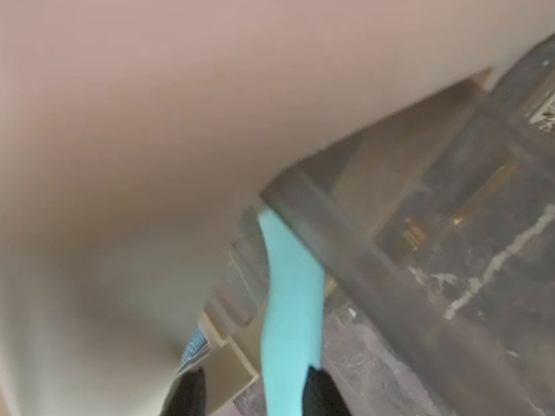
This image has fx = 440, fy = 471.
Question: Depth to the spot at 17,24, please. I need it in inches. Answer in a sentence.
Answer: The spot at 17,24 has a depth from the camera of 1.7 inches.

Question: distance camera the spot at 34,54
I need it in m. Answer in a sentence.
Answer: The z-distance from the camera to the spot at 34,54 is 0.042 metres.

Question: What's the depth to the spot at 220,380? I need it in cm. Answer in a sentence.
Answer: Measured from the camera, the spot at 220,380 is 22.4 centimetres away.

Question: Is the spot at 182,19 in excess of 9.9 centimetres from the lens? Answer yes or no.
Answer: No.

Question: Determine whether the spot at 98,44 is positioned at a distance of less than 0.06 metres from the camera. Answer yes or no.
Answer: Yes.

